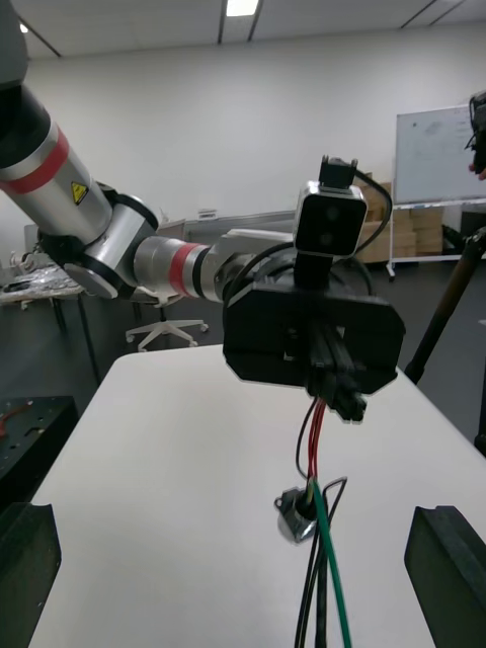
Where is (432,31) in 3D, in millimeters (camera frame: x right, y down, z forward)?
(2179, -3273, 4389)

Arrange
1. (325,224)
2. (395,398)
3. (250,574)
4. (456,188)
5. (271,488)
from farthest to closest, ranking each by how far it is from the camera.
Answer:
(456,188) → (395,398) → (271,488) → (250,574) → (325,224)

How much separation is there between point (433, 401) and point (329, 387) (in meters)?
2.360

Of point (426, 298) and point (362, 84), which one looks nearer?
point (426, 298)

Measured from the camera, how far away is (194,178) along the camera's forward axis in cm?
468.1

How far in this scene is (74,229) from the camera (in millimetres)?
471

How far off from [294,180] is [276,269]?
15.731 feet

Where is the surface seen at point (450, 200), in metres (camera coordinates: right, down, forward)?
(2.233, -1.305, 4.145)

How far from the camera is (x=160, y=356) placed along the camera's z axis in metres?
1.136

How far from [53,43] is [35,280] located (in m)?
2.915

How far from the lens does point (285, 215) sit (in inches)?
191.82

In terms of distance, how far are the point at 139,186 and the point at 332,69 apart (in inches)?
100.49

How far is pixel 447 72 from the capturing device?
4.495 m

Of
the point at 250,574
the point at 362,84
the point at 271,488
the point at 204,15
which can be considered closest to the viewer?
the point at 250,574

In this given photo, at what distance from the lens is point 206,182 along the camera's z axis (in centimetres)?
470.2

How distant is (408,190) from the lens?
13.539ft

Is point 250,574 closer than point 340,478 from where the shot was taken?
Yes

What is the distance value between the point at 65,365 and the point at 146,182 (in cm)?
256.7

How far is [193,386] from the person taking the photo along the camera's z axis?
94.7cm

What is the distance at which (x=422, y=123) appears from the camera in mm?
3903

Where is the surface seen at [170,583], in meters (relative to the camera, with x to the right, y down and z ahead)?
(-0.079, 0.306, 0.466)

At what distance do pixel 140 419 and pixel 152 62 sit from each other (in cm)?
468.4

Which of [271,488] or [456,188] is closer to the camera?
[271,488]
